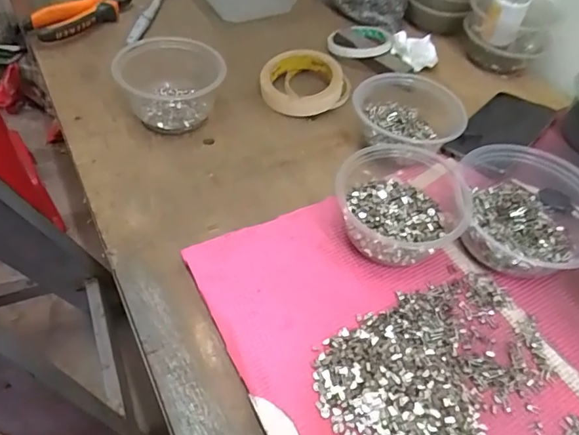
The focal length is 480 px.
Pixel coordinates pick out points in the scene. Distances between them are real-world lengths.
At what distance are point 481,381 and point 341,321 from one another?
0.379 feet

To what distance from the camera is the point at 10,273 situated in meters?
1.205

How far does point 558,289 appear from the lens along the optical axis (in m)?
0.433

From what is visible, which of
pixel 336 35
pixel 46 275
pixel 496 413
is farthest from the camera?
pixel 46 275

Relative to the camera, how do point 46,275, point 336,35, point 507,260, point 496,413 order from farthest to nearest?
1. point 46,275
2. point 336,35
3. point 507,260
4. point 496,413

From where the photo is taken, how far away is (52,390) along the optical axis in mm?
655

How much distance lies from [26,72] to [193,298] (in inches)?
54.84

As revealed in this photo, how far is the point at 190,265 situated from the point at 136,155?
16.2cm

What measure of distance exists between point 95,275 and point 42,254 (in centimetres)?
15.7

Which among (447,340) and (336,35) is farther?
(336,35)

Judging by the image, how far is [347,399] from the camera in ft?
1.147

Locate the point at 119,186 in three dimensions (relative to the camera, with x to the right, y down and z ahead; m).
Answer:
(-0.172, -0.031, 0.478)

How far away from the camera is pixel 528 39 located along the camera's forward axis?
0.639 meters

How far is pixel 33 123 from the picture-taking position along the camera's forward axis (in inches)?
59.33

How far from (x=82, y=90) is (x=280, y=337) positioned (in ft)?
1.280

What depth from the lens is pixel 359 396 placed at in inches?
13.81

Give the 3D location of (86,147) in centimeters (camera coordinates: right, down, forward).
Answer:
(-21.6, -7.5, 50.2)

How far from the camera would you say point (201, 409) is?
352 mm

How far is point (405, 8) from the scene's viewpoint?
706mm

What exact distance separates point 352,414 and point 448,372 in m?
0.084

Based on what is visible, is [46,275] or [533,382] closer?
[533,382]

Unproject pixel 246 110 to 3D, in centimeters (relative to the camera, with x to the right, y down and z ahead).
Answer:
(-5.2, -13.0, 57.7)
